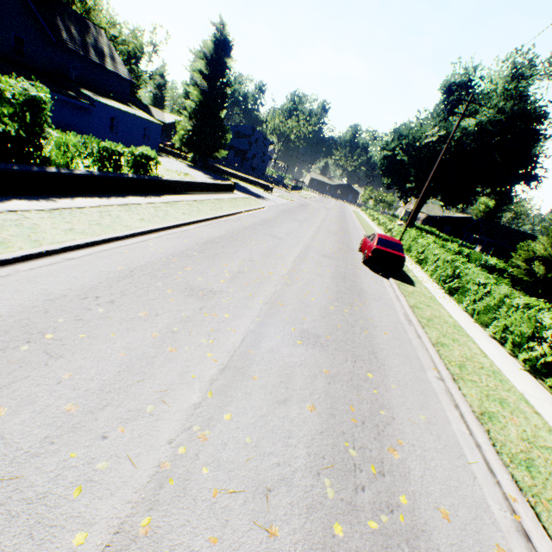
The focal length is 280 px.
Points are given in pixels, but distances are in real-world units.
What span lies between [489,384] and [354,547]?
574 centimetres

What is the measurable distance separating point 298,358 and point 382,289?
747cm

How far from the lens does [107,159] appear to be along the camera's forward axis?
37.0ft

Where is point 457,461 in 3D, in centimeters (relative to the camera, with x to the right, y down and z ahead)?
(273, 279, 416)

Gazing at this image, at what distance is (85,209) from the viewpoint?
8.47 m

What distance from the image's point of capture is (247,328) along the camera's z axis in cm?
556

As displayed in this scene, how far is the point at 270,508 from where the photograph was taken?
2.76 metres

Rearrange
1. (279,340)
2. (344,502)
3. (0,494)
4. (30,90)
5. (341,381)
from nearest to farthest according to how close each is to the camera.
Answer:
1. (0,494)
2. (344,502)
3. (341,381)
4. (279,340)
5. (30,90)

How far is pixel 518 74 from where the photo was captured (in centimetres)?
2895

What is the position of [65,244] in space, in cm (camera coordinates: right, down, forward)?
(-464, -69, 607)

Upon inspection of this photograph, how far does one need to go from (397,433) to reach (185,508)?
3224mm

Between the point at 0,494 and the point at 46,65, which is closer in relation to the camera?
the point at 0,494

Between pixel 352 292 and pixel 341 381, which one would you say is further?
pixel 352 292

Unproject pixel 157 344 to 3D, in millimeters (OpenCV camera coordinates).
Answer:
(-1860, 1075, 4328)

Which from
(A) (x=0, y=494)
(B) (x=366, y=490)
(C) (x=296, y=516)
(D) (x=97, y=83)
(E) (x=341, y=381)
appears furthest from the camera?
(D) (x=97, y=83)

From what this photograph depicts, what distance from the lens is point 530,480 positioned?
161 inches

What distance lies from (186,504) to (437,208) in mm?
69688

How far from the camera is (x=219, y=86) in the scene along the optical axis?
112 ft

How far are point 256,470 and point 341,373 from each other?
103 inches

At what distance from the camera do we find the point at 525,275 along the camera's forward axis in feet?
78.8

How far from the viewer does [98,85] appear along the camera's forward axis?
3011 centimetres

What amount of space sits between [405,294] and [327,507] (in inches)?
390

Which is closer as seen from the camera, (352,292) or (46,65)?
(352,292)
